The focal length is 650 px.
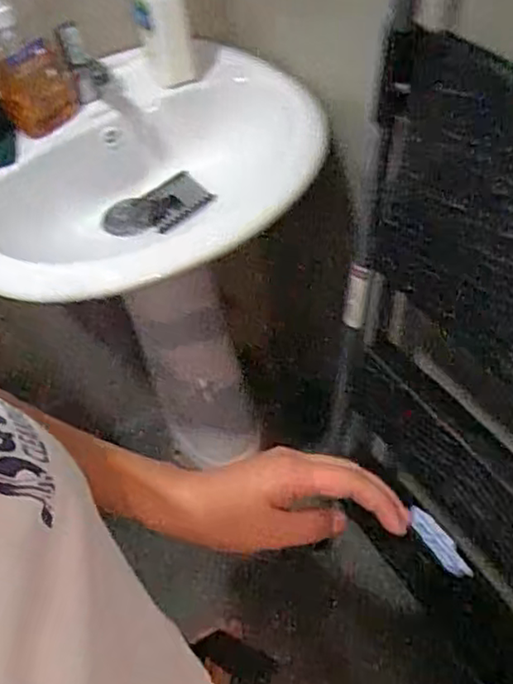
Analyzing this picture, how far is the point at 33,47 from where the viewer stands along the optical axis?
775 mm

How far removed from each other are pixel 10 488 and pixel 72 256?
25.52 inches

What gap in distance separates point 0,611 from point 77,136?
732 mm

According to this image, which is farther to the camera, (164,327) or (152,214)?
(164,327)

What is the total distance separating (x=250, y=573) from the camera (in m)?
1.036

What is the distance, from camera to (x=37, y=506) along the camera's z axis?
247 millimetres

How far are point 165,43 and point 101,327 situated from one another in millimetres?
451

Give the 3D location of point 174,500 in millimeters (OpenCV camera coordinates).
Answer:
(-50, 98, 410)

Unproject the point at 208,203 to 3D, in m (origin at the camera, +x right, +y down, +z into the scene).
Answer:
(-0.065, -0.187, 0.865)

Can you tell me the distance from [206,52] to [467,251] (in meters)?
0.471

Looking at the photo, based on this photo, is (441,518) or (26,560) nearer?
(26,560)

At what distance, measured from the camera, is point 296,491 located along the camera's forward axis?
0.405 meters

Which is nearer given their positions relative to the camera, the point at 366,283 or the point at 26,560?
the point at 26,560

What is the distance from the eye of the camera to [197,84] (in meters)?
0.835

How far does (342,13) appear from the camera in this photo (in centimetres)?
66.3

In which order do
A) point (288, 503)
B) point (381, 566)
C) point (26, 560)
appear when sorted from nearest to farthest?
point (26, 560)
point (288, 503)
point (381, 566)

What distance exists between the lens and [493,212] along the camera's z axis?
590 mm

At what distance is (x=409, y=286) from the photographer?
0.726m

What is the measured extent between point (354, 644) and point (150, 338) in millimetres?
554

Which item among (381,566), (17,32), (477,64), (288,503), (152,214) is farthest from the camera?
(381,566)

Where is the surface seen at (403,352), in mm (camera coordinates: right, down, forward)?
(185, 13, 823)

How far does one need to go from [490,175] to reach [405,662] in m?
0.710

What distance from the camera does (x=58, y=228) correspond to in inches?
33.42
